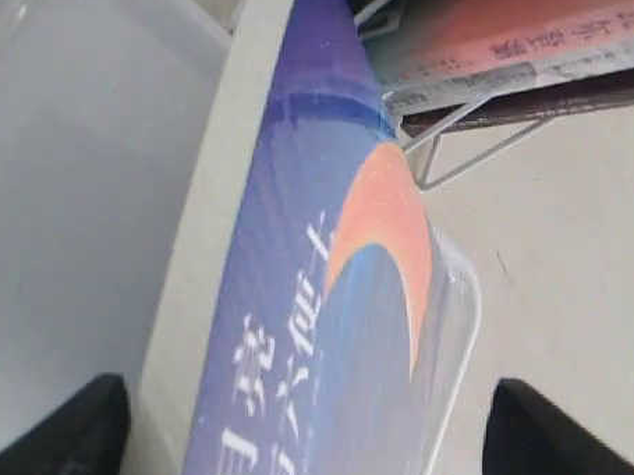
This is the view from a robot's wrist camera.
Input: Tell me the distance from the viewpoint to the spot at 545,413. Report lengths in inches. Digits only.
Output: 4.1
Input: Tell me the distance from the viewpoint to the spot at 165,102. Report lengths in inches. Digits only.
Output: 10.0
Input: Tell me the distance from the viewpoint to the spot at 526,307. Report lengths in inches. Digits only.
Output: 15.4
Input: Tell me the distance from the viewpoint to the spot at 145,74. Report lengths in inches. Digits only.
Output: 9.8
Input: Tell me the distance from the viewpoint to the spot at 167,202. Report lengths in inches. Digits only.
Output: 9.9
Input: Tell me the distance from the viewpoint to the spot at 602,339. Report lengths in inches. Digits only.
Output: 17.3
